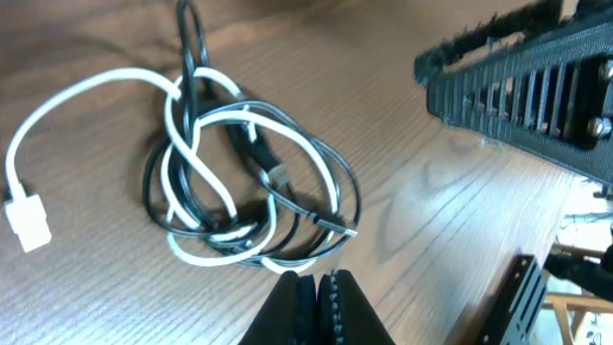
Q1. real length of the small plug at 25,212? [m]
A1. Around 0.026 m long.

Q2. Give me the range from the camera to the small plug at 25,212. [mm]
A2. Maybe 193 mm.

